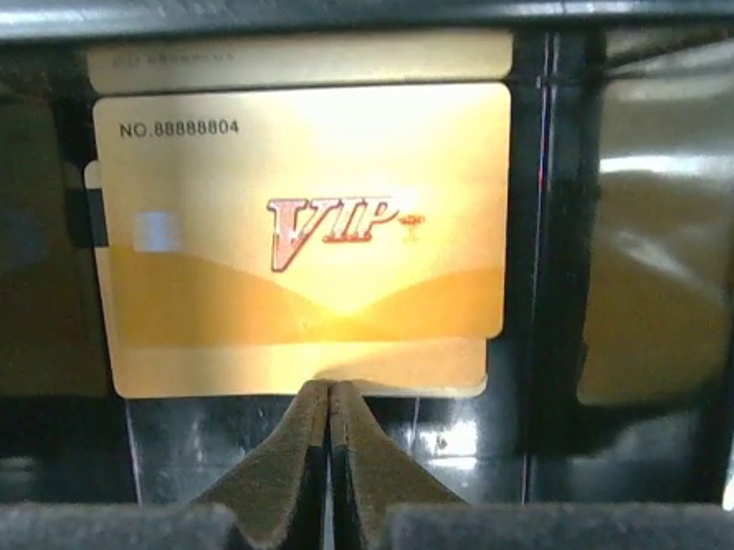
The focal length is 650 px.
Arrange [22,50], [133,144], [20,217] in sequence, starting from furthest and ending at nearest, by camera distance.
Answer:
1. [133,144]
2. [20,217]
3. [22,50]

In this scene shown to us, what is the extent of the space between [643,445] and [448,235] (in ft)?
0.187

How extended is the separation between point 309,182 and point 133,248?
4.0 centimetres

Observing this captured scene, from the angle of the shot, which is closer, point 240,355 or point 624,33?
point 624,33

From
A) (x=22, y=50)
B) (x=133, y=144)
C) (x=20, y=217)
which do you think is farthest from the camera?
(x=133, y=144)

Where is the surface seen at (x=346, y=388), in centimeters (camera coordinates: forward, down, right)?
(13.5, 2.4, -0.4)

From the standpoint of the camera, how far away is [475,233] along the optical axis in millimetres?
138

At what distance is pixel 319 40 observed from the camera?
73 millimetres

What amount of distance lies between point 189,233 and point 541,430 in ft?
0.300

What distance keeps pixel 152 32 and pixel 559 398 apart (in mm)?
111

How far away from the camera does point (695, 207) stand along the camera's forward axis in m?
0.085

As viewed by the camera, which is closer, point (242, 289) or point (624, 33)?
point (624, 33)

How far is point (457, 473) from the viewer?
157mm

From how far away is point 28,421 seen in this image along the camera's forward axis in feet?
0.354

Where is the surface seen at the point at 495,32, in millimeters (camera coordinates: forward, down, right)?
(71, -25, 13)

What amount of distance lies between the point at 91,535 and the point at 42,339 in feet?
0.308

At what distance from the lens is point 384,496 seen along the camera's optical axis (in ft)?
0.265

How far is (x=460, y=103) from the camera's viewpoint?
0.132 meters

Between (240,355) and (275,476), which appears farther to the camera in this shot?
(240,355)

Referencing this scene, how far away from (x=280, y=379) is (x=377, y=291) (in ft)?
0.097

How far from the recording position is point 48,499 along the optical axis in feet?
0.368

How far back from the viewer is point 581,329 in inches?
5.22

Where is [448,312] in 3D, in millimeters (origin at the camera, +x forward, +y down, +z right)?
(142, 8, 18)
